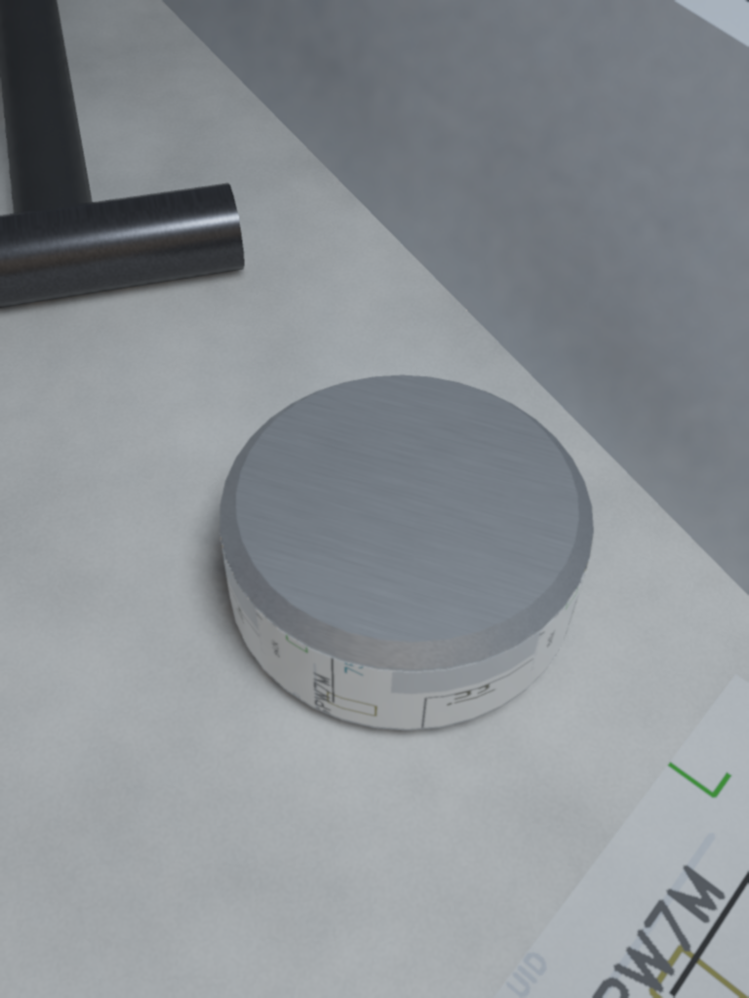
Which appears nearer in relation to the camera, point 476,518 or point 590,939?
point 590,939

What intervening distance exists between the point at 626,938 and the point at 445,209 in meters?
0.207

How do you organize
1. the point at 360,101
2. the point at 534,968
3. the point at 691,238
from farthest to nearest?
1. the point at 360,101
2. the point at 691,238
3. the point at 534,968

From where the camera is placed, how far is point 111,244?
0.313 m

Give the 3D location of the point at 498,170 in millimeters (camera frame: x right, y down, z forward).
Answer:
(34, -89, 283)

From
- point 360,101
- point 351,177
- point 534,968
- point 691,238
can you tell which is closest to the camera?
point 534,968

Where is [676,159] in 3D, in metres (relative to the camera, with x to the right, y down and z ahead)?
(0.064, -0.073, 0.224)

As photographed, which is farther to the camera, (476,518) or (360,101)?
(360,101)

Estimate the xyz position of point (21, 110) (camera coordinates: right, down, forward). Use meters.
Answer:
(-0.118, -0.130, 0.352)

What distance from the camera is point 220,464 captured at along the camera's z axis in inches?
11.32

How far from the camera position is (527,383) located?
30.9cm

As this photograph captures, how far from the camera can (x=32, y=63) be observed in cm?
37.0

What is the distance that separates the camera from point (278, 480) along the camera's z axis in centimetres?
23.8

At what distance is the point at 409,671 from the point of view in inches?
8.40

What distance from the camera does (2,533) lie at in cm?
27.1

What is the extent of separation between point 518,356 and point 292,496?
0.353 ft

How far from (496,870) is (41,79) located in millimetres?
301

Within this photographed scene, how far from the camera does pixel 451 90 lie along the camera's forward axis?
0.288m

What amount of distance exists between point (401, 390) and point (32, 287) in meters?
0.128

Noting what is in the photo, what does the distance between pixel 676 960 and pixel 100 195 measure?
0.295 meters

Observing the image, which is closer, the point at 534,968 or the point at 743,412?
the point at 534,968

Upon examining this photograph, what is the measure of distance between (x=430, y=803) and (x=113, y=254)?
0.187 metres

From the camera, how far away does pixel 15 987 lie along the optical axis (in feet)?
0.665
